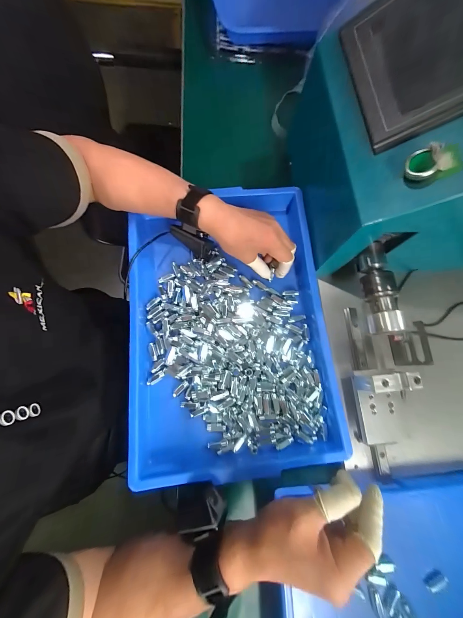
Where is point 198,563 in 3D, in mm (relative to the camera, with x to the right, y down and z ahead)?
(-35, 266, 247)

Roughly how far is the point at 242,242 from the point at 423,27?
30.0 centimetres

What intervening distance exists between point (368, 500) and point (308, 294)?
0.882ft

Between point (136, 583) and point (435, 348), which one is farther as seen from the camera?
point (435, 348)

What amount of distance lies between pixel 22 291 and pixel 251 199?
1.128 ft

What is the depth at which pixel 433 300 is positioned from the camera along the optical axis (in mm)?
398

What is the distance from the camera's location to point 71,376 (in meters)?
0.285

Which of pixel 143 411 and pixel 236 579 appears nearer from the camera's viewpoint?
pixel 236 579

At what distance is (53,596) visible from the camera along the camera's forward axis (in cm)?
23.1

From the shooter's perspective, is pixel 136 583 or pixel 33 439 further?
pixel 136 583

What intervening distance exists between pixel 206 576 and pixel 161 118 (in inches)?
45.83

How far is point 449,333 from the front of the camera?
388 millimetres

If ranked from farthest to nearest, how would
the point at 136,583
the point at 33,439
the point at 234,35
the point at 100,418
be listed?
the point at 234,35, the point at 100,418, the point at 136,583, the point at 33,439

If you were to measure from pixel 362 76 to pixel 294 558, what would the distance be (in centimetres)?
50.8

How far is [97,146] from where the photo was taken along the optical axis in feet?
1.117

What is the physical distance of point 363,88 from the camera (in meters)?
0.276

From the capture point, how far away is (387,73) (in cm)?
26.8

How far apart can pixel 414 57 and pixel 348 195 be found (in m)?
0.196

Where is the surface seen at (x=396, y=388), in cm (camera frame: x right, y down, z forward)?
(19.8, 9.5, 28.4)

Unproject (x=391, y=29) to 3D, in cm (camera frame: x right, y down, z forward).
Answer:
(18.5, -32.3, 27.4)

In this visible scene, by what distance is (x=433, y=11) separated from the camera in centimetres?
25.5

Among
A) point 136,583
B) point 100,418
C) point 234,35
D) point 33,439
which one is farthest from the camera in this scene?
point 234,35

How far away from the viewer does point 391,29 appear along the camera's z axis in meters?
0.274
